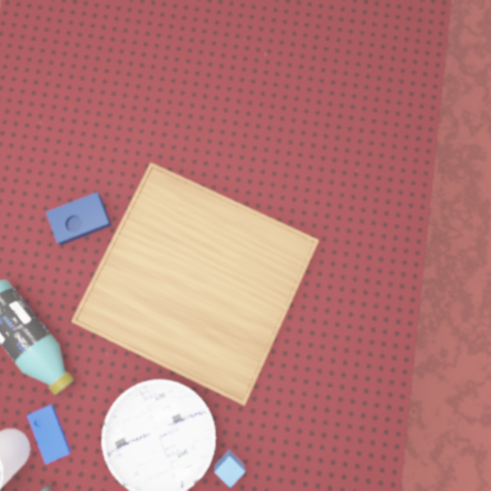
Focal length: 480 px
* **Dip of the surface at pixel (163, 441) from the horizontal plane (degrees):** 0 degrees
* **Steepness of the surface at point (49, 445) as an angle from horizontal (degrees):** 0 degrees
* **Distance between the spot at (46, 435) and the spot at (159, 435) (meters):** 0.15 m
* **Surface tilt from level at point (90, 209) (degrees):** 0 degrees
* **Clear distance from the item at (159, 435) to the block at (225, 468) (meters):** 0.01 m
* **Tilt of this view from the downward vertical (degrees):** 7 degrees
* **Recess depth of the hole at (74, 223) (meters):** 0.01 m
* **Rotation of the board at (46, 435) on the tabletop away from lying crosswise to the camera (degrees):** 66 degrees
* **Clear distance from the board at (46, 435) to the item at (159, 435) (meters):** 0.05 m
